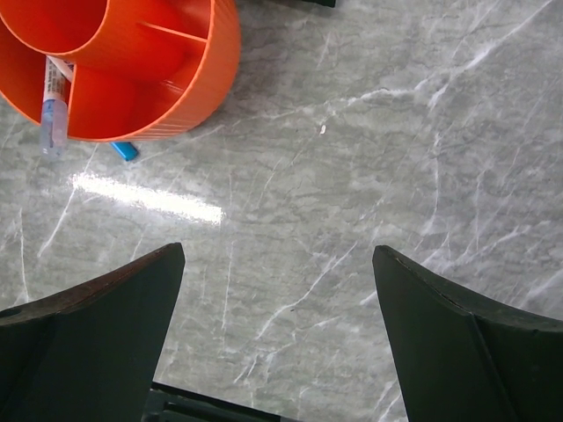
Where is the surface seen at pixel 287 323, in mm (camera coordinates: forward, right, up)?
(322, -1, -106)

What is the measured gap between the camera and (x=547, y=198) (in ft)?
0.908

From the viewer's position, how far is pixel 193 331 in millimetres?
333

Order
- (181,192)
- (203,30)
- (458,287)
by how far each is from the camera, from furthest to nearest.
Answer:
(181,192) → (203,30) → (458,287)

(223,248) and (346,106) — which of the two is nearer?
(346,106)

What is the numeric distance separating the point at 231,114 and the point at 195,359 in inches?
9.31

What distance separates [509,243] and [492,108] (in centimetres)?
11.2

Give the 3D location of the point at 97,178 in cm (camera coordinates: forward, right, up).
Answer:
(31.1, -17.3, 2.7)

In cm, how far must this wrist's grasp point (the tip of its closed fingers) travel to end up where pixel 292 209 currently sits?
15.1

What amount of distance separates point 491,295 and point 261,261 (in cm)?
20.2

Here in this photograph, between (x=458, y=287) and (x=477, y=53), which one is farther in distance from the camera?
(x=477, y=53)

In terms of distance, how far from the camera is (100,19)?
224mm

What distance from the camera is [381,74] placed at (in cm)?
27.0

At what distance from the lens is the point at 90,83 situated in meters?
0.209

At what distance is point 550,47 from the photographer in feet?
0.837

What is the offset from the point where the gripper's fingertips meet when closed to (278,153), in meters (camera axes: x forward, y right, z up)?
(0.141, -0.003, 0.065)

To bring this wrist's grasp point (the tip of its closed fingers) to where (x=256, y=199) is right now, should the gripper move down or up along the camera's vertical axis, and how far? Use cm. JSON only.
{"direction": "up", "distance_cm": 2.7}

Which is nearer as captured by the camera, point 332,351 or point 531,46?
point 531,46

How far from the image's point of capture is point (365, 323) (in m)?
0.314

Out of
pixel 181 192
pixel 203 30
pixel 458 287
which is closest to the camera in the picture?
pixel 458 287

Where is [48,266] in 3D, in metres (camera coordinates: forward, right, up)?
(0.335, -0.233, -0.056)

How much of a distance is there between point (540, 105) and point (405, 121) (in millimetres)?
102

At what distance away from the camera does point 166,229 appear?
314 millimetres

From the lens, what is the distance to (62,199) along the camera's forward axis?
1.045 feet

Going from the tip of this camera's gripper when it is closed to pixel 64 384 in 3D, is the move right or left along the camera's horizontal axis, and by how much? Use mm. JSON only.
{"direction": "left", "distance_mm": 42}

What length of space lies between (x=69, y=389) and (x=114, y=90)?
210 mm

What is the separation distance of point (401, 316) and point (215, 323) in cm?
25.3
